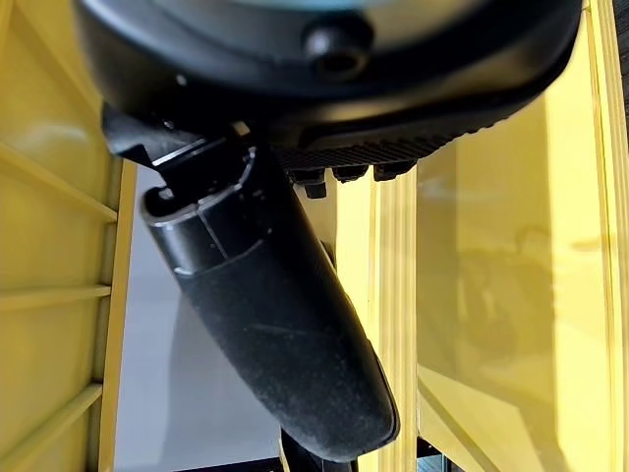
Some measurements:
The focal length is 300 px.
range to the surface at [619, 275]: 42.6 centimeters
range to the surface at [606, 70]: 46.2 centimeters
range to the surface at [582, 331]: 46.4 centimeters
range to the surface at [556, 436]: 49.2 centimeters
range to the surface at [358, 412]: 8.3 centimeters
range to the surface at [114, 398]: 36.5 centimeters
